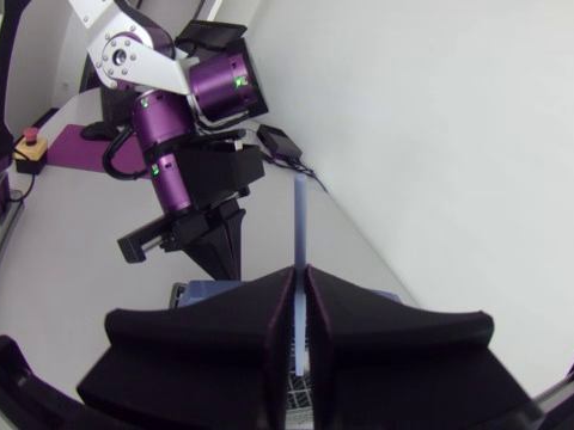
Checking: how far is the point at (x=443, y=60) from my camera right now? 60.4 cm
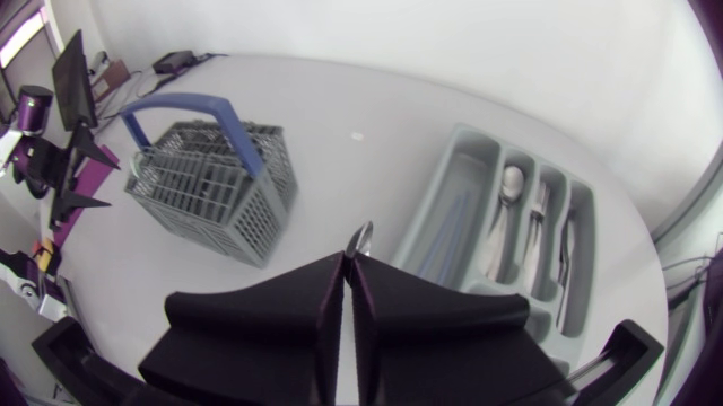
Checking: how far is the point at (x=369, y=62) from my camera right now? 63.2 cm
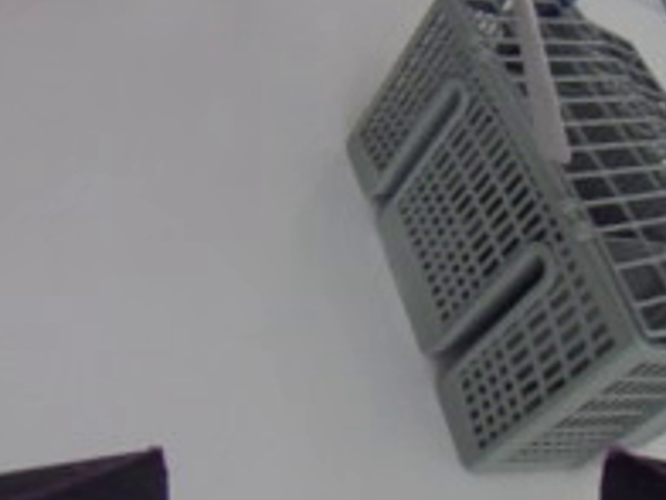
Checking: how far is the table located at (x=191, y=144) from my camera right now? 39.6 cm
